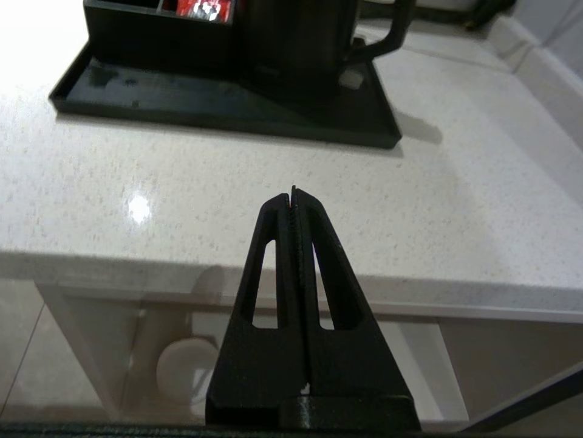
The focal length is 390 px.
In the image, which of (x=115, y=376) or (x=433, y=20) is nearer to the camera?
(x=115, y=376)

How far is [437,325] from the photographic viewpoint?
76.1cm

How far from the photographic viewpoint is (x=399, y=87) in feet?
1.70

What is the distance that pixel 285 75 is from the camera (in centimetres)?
43.2

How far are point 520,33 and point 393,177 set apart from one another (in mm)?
440

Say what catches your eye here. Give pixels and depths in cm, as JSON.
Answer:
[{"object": "tall matte black kettle", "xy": [294, 42], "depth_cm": 40.4}]

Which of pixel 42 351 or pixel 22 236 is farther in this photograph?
pixel 42 351

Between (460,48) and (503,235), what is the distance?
1.354 ft

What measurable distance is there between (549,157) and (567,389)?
0.943 feet

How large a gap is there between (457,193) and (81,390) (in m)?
1.05

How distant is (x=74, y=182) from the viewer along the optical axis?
301 mm

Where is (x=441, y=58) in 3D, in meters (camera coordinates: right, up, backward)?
(0.224, 0.242, -0.609)

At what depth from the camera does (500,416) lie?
0.61 metres

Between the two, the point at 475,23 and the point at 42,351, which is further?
the point at 42,351

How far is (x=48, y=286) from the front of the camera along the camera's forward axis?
0.944 ft

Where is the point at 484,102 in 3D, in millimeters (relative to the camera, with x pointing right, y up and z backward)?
(255, 154, -539)

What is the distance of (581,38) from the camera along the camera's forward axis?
55.2 cm

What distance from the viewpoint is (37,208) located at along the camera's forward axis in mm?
279
